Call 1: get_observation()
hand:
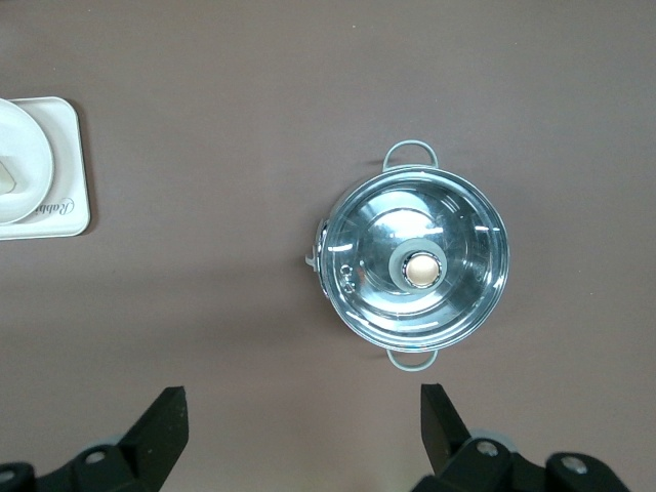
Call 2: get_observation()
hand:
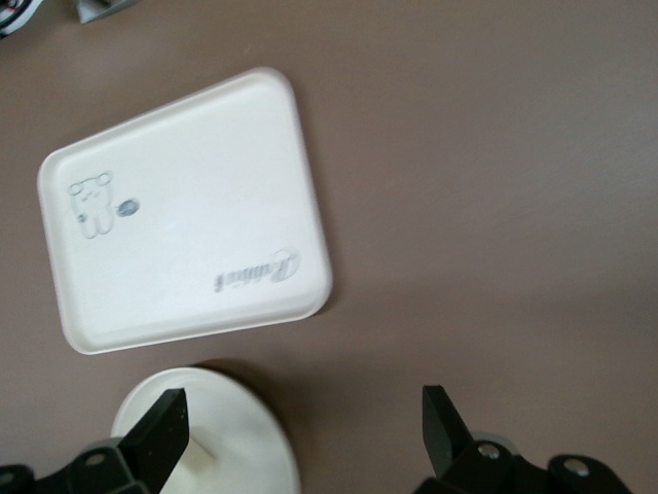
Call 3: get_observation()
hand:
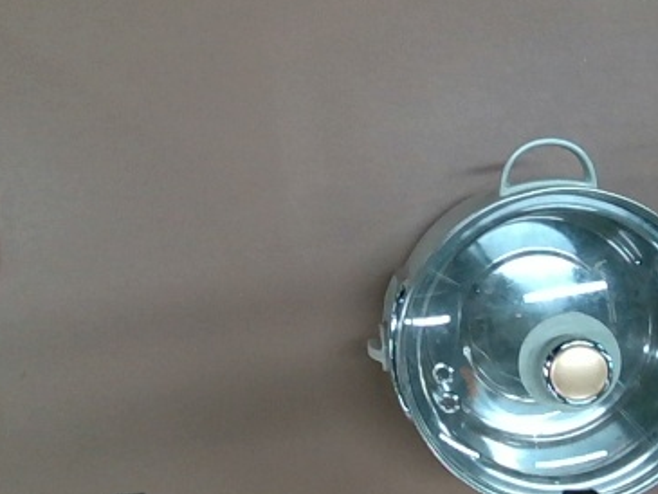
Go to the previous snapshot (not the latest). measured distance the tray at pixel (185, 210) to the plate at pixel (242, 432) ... 21.0 cm
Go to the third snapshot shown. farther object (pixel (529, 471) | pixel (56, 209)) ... pixel (56, 209)
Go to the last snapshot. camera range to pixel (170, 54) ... 64.2 cm
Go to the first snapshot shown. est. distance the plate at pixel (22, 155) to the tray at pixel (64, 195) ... 9.0 cm
